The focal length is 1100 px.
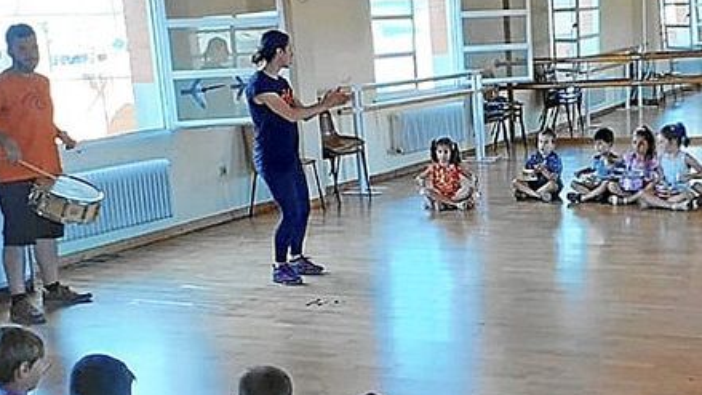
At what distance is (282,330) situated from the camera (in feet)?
17.4

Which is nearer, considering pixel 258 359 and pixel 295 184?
pixel 258 359

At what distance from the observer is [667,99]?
1690 cm

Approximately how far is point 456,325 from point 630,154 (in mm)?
3658

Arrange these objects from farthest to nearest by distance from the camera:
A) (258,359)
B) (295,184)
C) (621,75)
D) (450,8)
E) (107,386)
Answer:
1. (621,75)
2. (450,8)
3. (295,184)
4. (258,359)
5. (107,386)

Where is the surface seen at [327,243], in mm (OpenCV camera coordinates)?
(-155, 309, 7402)

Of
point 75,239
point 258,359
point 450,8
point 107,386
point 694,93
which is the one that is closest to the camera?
point 107,386

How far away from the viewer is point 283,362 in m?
4.77

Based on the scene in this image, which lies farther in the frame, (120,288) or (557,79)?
(557,79)

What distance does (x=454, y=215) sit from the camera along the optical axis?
8.13 metres

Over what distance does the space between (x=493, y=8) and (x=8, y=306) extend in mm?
7365

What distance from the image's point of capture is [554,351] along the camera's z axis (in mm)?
4589

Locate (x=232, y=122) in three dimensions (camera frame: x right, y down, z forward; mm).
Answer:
(-869, -556, 8435)

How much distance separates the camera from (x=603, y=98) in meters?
15.6

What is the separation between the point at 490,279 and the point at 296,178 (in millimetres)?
1218

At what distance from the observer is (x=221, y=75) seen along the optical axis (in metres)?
8.49

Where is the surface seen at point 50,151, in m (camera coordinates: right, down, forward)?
(-1.51, -0.23, 5.86)

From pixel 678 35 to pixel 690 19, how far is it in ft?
1.92

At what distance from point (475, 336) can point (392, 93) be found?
6286 millimetres

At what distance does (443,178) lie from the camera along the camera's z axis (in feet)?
27.5

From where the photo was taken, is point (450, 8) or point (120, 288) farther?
point (450, 8)

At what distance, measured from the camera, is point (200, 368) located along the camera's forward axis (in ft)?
15.7

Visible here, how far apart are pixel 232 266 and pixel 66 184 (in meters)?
1.55
